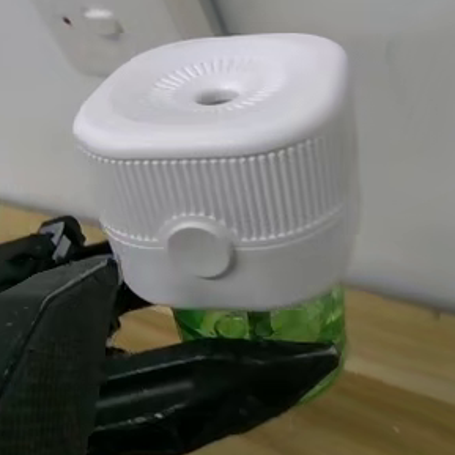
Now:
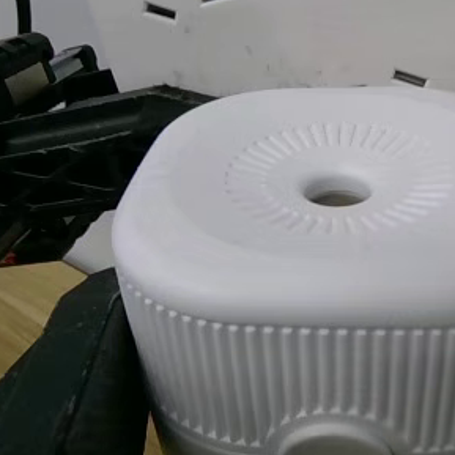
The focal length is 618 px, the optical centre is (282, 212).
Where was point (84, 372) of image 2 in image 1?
on the gripper
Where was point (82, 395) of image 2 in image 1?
on the gripper
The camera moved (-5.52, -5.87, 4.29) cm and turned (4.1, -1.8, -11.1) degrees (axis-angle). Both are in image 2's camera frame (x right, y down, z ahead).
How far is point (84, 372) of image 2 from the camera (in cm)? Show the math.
Same point in image 1: it moves with the camera, so can't triangulate
Depth: about 6.7 cm
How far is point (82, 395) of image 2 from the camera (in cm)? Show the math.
Same point in image 1: it moves with the camera, so can't triangulate
Depth: about 6.5 cm
